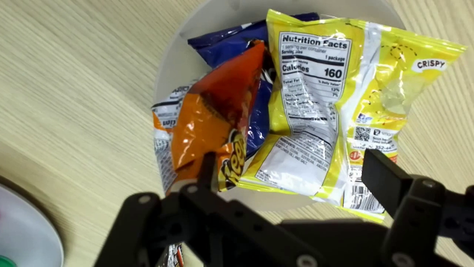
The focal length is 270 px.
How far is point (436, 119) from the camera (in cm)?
32.1
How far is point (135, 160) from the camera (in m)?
0.32
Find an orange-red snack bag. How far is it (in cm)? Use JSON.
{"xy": [196, 130], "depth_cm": 14.8}
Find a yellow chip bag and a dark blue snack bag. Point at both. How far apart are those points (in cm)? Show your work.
Yellow chip bag: pixel (356, 66), depth ≈ 18.9 cm
Dark blue snack bag: pixel (221, 45), depth ≈ 19.9 cm
Offset across the image ≈ 9.6 cm
Depth offset = 19.9 − 18.9 = 1.0 cm
Total distance = √(offset across the image² + depth offset²) = √(9.6² + 1.0²) = 9.7 cm
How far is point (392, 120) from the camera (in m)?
0.20
